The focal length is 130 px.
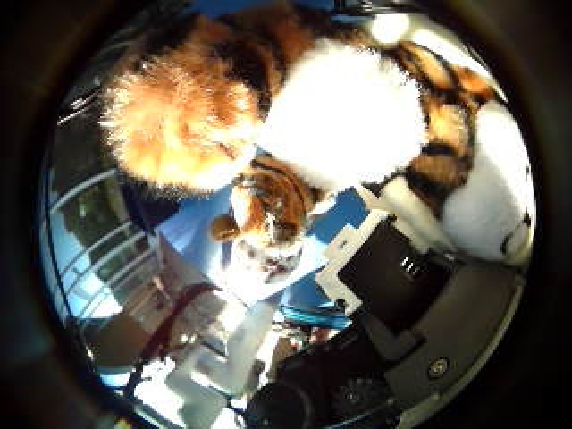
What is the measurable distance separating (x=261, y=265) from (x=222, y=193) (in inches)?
5.54

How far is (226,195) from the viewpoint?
0.708 ft

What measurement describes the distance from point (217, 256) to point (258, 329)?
25.0 centimetres

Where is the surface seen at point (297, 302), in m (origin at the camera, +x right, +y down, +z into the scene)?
(0.030, 0.222, 0.290)

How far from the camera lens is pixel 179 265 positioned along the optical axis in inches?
95.83

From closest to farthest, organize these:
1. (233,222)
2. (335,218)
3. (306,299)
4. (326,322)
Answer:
(233,222), (335,218), (306,299), (326,322)

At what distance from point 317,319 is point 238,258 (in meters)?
0.406

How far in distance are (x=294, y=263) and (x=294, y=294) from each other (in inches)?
6.65

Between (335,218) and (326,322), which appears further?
(326,322)

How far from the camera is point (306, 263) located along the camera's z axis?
22.1 cm

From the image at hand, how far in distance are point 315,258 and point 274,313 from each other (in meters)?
0.307

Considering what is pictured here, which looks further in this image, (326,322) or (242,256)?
(326,322)

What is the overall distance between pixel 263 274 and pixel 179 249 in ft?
1.432

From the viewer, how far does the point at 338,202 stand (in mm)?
163

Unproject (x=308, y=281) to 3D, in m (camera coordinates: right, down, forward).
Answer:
(0.044, 0.135, 0.242)

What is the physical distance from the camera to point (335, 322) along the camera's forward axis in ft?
1.168

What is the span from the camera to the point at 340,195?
15.9 centimetres

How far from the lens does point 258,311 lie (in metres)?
0.358

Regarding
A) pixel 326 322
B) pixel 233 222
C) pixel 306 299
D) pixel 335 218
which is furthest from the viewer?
pixel 326 322

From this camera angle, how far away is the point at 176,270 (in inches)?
109.47

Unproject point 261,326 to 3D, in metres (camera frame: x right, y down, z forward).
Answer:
(-0.069, 0.341, 0.323)

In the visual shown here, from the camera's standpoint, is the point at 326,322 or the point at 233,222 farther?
the point at 326,322

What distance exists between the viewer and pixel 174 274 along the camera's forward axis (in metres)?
2.996
